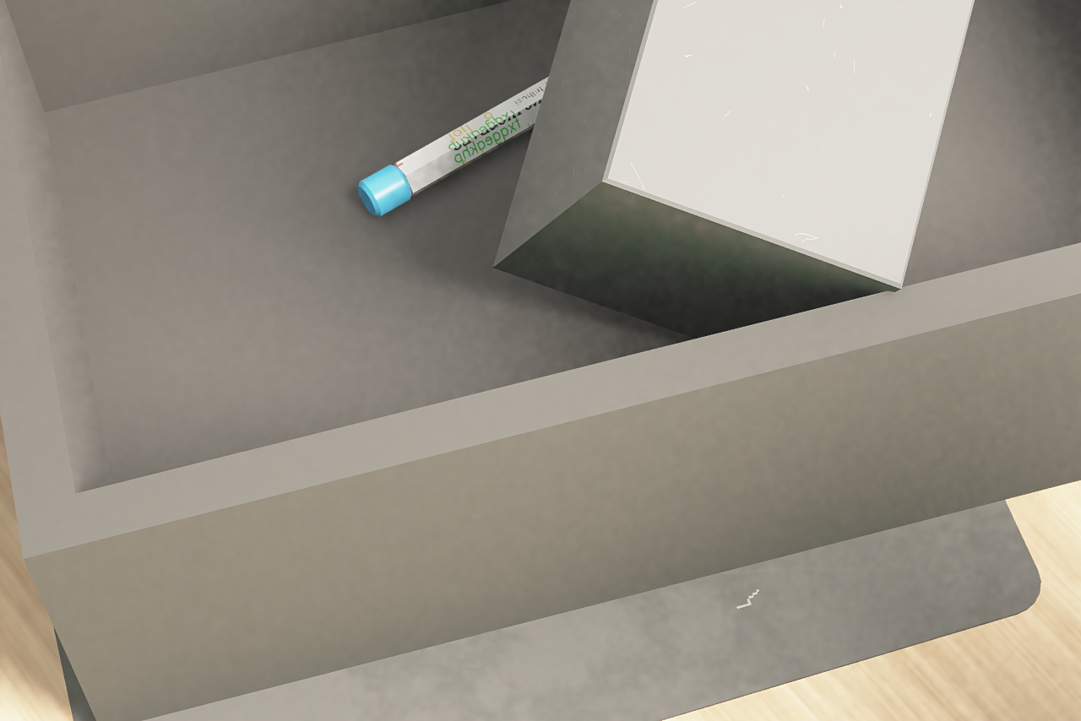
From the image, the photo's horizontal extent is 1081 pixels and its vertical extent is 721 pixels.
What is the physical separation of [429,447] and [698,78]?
0.096 meters

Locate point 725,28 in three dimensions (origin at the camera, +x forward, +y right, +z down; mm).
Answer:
(584, 39, -70)

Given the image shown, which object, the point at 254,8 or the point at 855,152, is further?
the point at 254,8

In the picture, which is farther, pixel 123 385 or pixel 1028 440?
pixel 123 385

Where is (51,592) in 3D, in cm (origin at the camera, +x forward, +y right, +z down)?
(58.1, -10.3, 4.9)

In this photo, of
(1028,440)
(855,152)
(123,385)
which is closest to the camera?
(855,152)

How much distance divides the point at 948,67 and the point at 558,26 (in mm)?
167

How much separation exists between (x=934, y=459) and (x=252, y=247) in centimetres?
18.8

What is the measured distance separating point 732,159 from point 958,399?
77mm

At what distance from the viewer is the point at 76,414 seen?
24.45 inches

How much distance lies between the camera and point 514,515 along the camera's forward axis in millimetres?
600

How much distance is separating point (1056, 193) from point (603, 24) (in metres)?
0.137

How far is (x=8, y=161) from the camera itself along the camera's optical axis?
24.89 inches

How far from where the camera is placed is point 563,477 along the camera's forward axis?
1.945 ft

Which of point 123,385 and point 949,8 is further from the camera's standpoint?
point 123,385

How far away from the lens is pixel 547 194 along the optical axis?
622 millimetres

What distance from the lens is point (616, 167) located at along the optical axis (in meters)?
0.572

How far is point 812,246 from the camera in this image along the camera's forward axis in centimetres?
58.1

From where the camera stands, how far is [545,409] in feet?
1.901

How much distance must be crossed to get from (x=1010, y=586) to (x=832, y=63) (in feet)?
0.427

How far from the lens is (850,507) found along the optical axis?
24.85 inches

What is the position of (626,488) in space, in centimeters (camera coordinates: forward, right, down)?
(60.2, 1.9, 2.8)

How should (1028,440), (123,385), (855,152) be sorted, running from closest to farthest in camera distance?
(855,152) → (1028,440) → (123,385)
